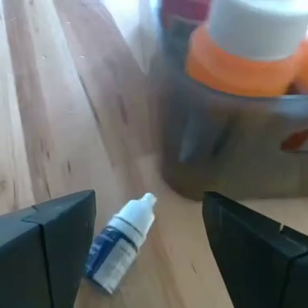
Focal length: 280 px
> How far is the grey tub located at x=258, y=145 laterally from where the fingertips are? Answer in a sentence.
The side-to-side move that centers the gripper on the grey tub located at x=258, y=145 is 0.04 meters to the right.
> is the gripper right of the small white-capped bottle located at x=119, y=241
yes
